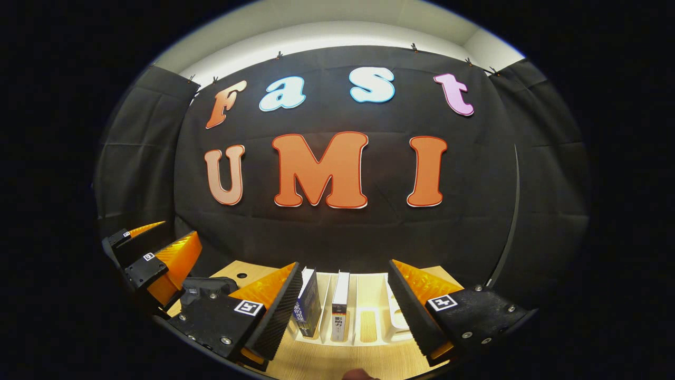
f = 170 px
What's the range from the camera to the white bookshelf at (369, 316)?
15.8 inches
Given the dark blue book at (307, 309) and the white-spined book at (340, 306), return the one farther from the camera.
the dark blue book
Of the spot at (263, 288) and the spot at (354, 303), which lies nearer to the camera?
the spot at (263, 288)
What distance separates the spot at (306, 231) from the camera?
26.1 inches
